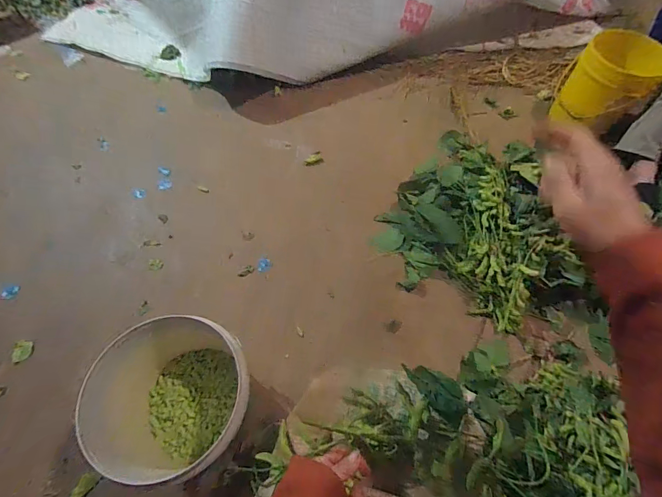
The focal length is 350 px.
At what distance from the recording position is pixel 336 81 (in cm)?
139.4

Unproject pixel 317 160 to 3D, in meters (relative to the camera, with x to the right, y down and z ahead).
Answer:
(-0.044, -0.302, 1.179)

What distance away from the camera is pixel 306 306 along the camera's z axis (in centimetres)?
96.8

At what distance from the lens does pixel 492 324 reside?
0.90 m

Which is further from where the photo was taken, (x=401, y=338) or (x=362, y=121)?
(x=362, y=121)

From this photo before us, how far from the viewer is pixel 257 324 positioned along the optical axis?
94.5cm

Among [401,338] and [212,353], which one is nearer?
[212,353]

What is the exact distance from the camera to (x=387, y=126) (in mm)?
1292

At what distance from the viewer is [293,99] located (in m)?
1.39

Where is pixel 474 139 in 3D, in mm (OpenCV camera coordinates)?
(508, -384, 1208)

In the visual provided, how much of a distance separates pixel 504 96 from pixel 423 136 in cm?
46.1

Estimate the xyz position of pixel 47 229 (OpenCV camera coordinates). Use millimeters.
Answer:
(-872, -60, 1079)

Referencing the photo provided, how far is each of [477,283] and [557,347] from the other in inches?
9.44

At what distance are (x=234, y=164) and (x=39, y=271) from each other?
0.64 metres

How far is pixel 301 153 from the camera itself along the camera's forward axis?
1221 millimetres

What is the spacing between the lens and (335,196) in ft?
3.69

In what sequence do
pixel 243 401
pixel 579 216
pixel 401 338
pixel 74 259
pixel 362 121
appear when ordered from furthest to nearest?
pixel 362 121 > pixel 74 259 > pixel 401 338 > pixel 243 401 > pixel 579 216

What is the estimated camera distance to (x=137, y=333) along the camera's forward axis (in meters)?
0.66

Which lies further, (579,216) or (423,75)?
(423,75)

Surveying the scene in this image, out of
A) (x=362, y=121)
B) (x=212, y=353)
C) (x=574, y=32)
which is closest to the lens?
(x=212, y=353)

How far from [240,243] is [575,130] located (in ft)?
2.87

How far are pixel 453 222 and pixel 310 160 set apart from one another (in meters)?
0.52

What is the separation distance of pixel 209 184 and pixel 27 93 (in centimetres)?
87.2
